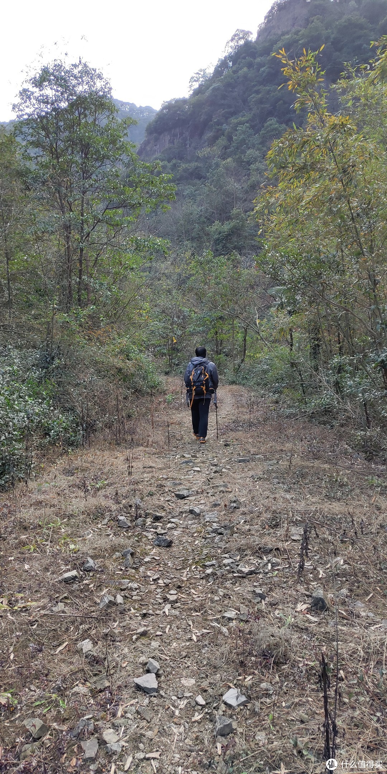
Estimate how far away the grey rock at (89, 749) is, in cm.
181.6
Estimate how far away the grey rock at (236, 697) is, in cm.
202.7
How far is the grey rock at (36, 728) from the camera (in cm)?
189.1
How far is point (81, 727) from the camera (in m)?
1.91
